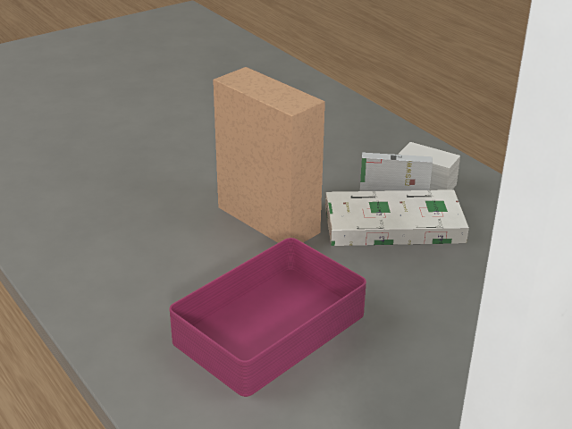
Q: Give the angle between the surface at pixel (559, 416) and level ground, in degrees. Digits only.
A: 90
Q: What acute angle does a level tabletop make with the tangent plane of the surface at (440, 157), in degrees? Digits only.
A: 0
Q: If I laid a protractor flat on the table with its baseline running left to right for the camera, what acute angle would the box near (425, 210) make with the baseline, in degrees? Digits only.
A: 3
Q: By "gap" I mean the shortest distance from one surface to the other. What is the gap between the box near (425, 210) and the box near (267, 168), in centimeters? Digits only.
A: 1
